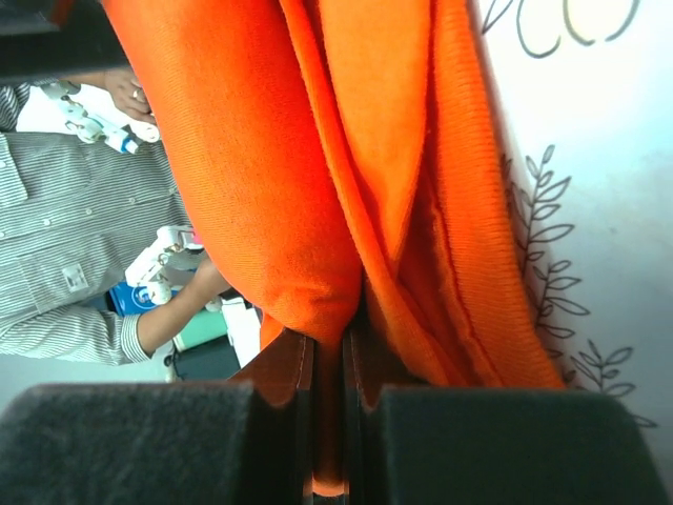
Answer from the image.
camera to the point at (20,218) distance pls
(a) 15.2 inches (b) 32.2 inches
(b)
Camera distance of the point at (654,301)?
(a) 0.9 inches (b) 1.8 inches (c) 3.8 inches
(b)
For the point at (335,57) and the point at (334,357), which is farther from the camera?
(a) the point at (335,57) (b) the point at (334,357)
(b)
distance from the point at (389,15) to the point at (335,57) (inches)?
0.6 inches
